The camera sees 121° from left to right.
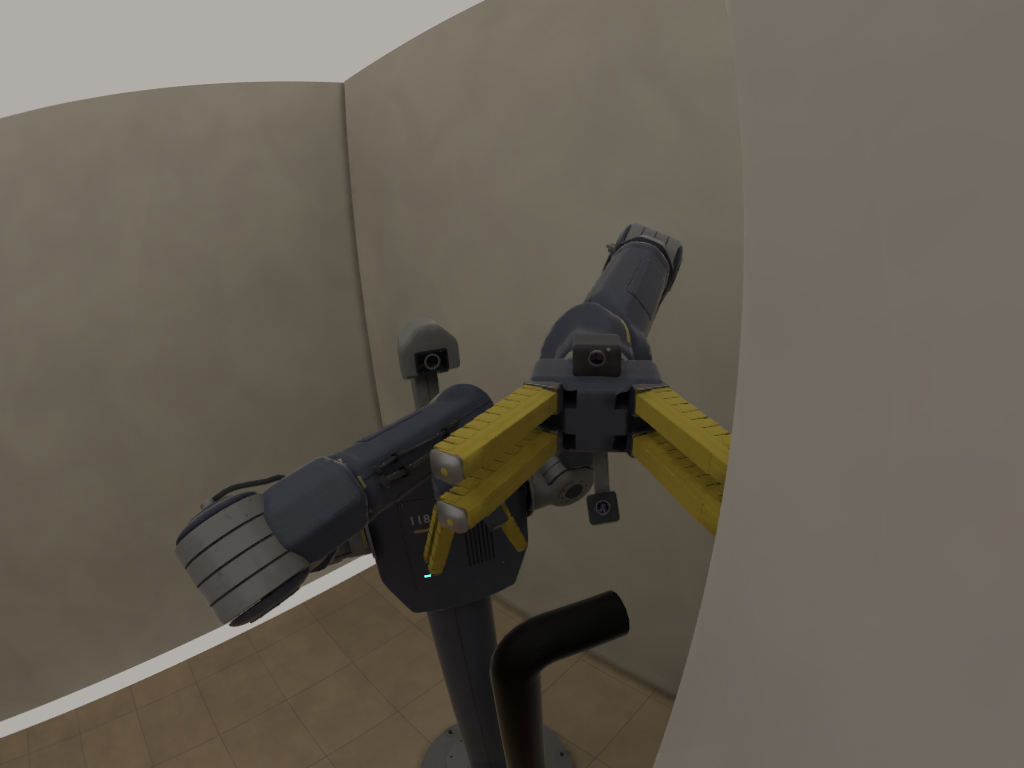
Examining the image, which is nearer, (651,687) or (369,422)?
(651,687)

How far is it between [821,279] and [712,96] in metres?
1.128

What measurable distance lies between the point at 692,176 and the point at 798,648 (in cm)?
115.0

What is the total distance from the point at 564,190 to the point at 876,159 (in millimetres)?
1345

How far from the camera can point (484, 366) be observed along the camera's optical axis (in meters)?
1.801

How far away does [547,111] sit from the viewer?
1267 millimetres

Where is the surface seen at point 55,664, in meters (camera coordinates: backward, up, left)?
(-1.285, -1.350, 2.196)

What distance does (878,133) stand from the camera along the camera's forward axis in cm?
7.6

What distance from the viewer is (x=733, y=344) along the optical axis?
1.107m

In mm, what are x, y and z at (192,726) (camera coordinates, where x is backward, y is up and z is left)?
(-1384, -1473, 1374)

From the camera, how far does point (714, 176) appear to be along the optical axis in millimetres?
1007

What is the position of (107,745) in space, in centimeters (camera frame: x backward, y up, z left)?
(-114.5, -158.6, 177.5)

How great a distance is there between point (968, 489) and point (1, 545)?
258.6 cm

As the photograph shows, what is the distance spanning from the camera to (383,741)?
146.7 centimetres

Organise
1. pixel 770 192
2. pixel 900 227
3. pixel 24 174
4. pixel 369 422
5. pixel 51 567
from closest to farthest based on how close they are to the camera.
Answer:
pixel 900 227
pixel 770 192
pixel 24 174
pixel 51 567
pixel 369 422

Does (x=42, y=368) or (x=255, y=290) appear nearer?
(x=42, y=368)

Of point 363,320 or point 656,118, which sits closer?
point 656,118

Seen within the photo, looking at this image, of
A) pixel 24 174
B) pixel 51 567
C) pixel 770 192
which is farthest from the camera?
pixel 51 567

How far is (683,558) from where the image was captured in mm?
1393

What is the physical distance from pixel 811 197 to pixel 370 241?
2242 mm

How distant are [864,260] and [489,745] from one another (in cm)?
149.2

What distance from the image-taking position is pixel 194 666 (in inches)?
67.19

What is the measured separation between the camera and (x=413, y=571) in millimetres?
815
